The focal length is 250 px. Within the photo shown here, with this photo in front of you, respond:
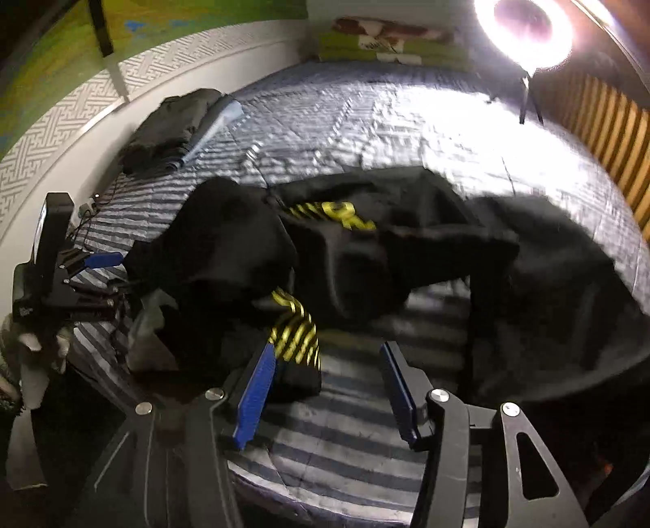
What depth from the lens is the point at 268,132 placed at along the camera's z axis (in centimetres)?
43.2

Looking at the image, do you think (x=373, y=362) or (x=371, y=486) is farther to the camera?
(x=373, y=362)

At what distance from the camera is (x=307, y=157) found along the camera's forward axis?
343mm

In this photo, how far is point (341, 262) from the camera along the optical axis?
0.185m

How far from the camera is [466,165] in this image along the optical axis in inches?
11.19

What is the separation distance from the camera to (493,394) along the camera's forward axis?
13.4cm

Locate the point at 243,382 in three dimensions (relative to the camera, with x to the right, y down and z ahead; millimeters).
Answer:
(-29, 36, 80)

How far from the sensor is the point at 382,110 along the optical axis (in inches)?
16.68

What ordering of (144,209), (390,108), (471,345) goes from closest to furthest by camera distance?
1. (471,345)
2. (144,209)
3. (390,108)

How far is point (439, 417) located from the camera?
6.5 centimetres

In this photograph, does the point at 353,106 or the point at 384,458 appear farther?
the point at 353,106

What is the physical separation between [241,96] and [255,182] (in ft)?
2.439

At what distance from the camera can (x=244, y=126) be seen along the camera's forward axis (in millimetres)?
489

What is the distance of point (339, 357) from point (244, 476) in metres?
0.118

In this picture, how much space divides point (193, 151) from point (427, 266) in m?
0.518

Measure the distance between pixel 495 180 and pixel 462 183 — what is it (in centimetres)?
5.8

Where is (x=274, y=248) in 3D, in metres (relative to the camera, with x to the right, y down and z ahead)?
(-0.037, -0.023, 0.180)
